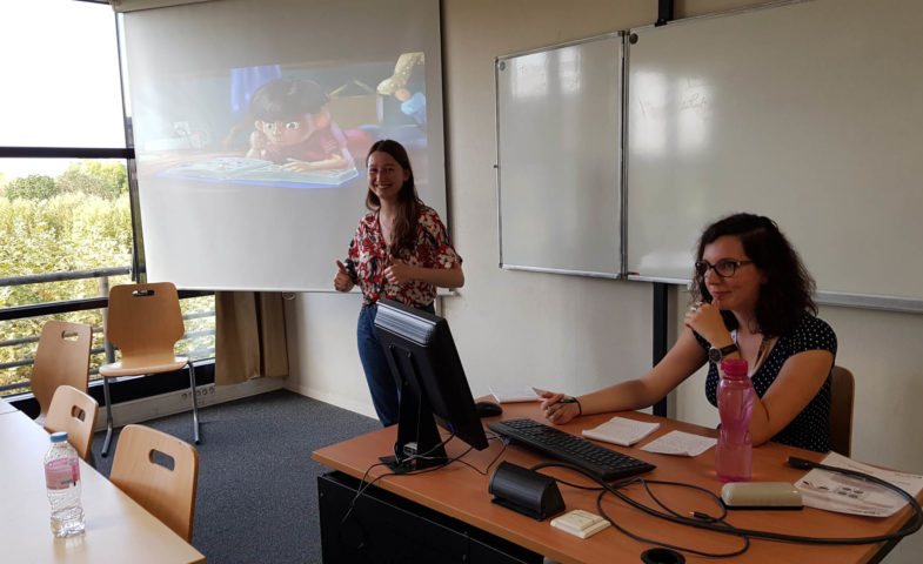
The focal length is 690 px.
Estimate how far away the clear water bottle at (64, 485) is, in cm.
149.5
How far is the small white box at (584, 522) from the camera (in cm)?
132.3
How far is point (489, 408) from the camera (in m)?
2.012
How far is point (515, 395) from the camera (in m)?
2.168
